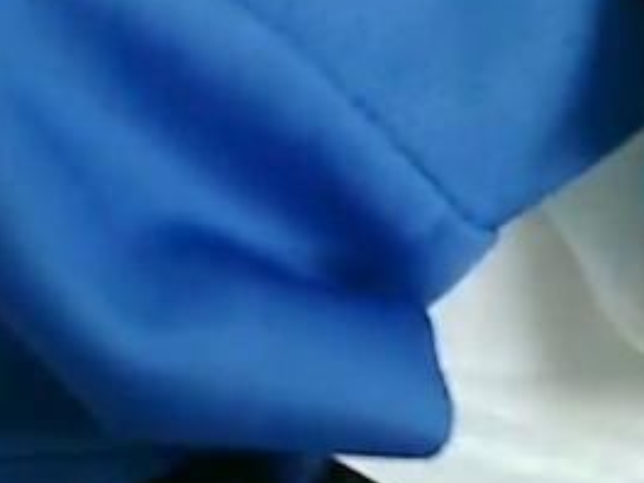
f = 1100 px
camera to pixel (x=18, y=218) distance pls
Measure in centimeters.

9.5 centimeters

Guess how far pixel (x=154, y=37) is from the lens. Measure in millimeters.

100 millimeters

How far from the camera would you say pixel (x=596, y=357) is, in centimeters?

14.0 centimeters

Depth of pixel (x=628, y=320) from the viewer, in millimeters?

127 millimeters

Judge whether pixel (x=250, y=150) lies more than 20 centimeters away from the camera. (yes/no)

No

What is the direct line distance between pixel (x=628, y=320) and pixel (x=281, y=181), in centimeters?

4.7 centimeters

